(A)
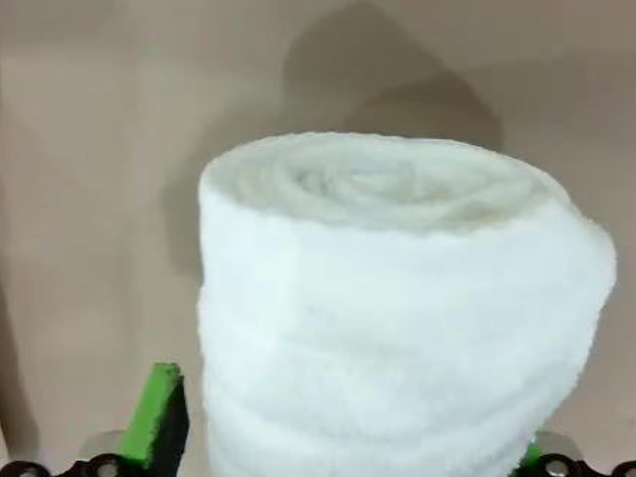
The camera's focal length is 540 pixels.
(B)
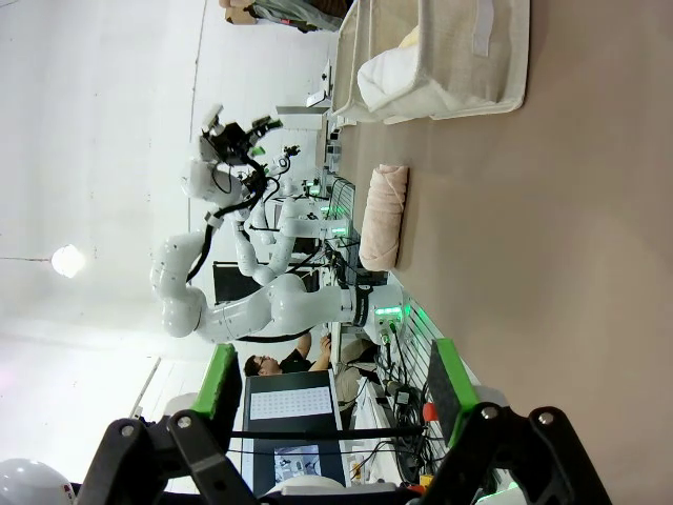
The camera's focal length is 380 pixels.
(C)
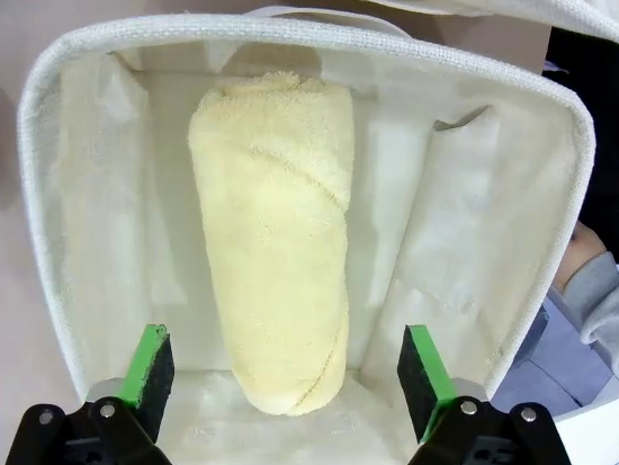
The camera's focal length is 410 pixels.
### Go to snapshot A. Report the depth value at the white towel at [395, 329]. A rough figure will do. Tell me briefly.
0.07 meters from the camera.

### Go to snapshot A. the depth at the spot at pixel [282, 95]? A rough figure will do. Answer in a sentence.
The camera is 0.13 meters from the spot at pixel [282, 95].

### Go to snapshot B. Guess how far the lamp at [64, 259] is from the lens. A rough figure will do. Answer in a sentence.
The depth is 3.54 meters.

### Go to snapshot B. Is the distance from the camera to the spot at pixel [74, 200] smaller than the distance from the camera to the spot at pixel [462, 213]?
No

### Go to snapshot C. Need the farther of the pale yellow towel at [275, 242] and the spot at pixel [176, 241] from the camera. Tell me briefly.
Farther: the spot at pixel [176, 241]

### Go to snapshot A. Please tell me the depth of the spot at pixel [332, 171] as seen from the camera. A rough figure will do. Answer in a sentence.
Its depth is about 0.09 meters.

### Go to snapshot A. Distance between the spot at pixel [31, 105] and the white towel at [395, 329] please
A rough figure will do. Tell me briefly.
approx 0.13 meters

